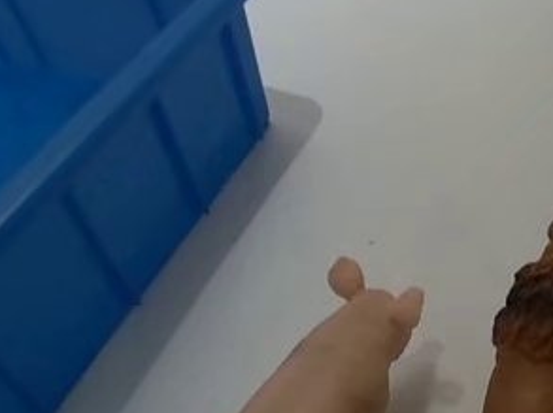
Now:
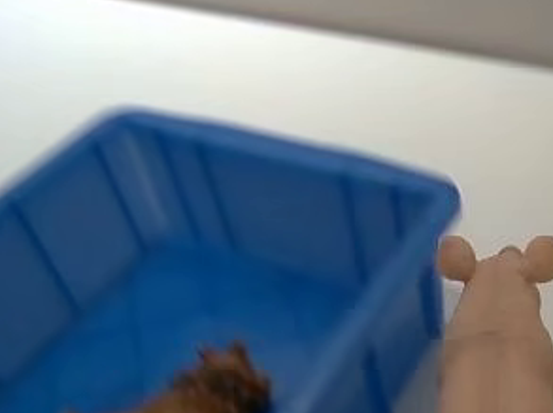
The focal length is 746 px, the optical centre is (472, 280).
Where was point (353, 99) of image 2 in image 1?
out of view
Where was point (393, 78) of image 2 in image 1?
out of view
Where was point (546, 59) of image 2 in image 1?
out of view
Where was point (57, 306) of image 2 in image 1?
out of view
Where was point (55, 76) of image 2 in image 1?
out of view
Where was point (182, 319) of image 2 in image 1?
out of view
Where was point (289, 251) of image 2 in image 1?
[101, 62]
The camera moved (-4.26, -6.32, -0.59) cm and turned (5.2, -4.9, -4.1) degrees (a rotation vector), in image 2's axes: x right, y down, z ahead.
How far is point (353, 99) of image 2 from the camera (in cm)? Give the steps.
In image 1: out of view, so can't triangulate
Depth by eye ~ 48.1 cm
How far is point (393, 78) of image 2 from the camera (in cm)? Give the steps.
In image 1: out of view, so can't triangulate
Depth by eye ~ 49.7 cm
